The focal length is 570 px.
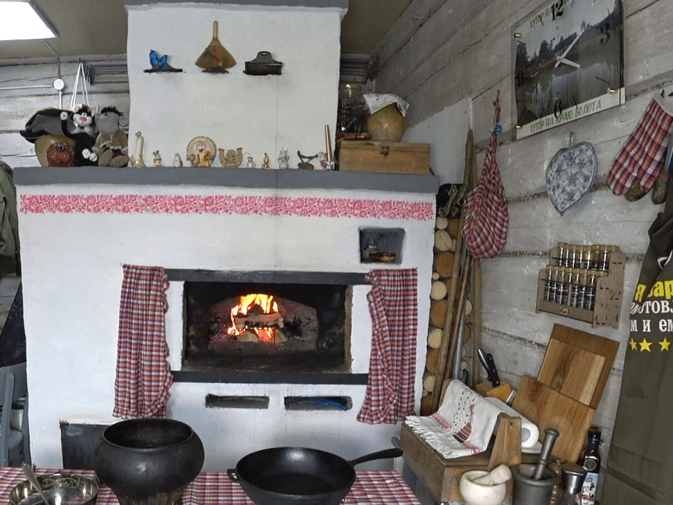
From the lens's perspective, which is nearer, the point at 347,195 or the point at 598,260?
the point at 598,260

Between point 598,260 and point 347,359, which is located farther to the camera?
point 347,359

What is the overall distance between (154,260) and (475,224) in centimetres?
151

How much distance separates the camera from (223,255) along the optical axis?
2817 millimetres

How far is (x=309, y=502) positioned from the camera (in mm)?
1560

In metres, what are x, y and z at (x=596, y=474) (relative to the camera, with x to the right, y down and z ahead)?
(0.78, 0.70, 1.92)

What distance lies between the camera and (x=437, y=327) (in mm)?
3074

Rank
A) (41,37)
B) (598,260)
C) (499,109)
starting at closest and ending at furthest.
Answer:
(598,260) < (499,109) < (41,37)

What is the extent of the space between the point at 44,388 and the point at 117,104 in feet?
8.68

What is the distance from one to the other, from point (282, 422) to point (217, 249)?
969 mm

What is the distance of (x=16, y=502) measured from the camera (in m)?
1.46

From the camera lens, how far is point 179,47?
2.91m

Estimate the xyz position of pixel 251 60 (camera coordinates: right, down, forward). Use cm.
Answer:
(-45, -96, 293)

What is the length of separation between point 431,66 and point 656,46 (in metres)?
1.87

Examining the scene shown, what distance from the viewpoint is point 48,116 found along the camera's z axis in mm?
3442

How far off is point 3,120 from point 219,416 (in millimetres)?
3206

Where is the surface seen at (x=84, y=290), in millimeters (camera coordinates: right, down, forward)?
(-1277, 188, 2706)

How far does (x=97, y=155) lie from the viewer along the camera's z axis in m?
3.00

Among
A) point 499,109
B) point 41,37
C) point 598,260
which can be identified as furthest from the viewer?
point 41,37

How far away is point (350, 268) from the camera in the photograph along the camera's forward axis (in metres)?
2.95

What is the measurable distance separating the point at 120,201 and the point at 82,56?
2.35 meters

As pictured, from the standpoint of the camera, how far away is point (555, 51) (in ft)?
7.45
